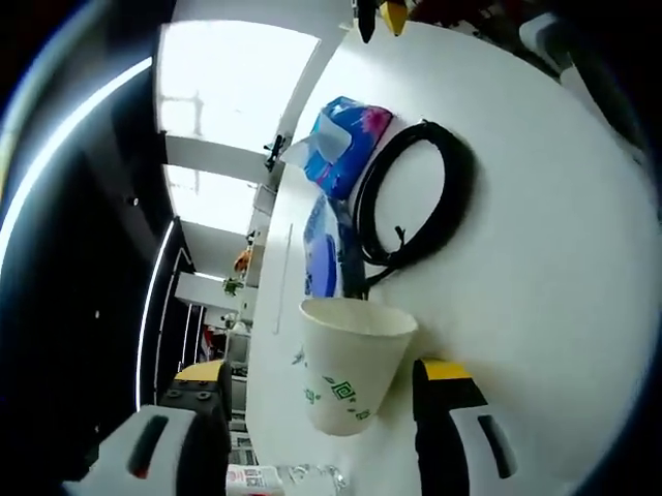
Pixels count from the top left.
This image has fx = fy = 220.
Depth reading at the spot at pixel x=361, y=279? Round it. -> 20 cm.
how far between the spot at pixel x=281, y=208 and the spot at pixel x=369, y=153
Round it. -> 75 cm.
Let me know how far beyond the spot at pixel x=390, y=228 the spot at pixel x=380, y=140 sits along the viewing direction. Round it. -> 5 cm.
